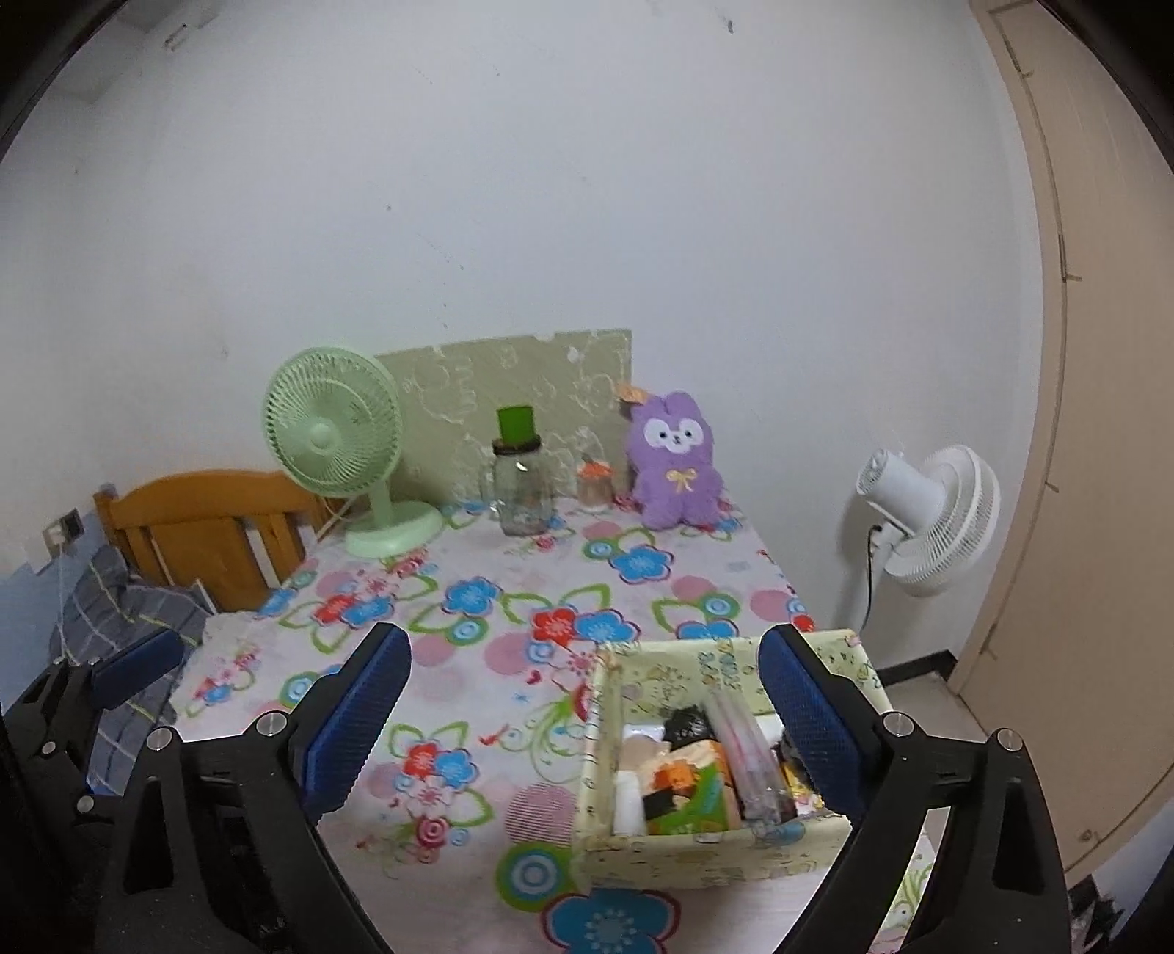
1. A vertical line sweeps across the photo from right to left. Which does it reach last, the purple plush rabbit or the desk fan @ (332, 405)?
the desk fan
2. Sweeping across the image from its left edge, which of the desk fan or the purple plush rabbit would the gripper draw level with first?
the desk fan
